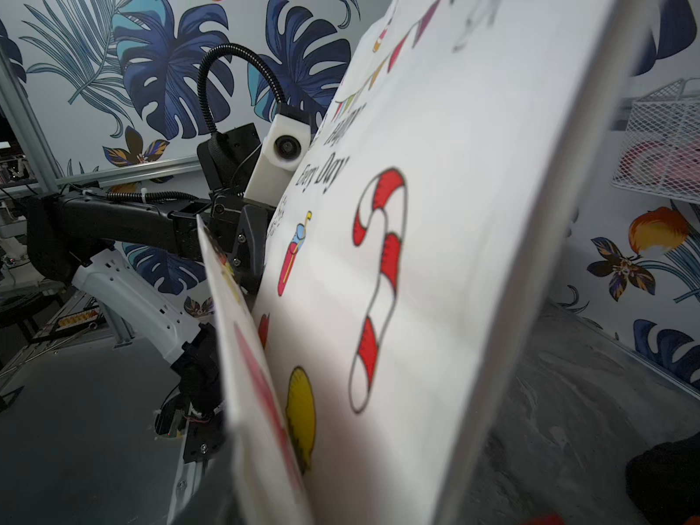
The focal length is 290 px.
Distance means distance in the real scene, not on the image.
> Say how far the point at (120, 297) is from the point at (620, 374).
846 mm
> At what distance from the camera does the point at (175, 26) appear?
518 mm
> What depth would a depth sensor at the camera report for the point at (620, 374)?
589 mm
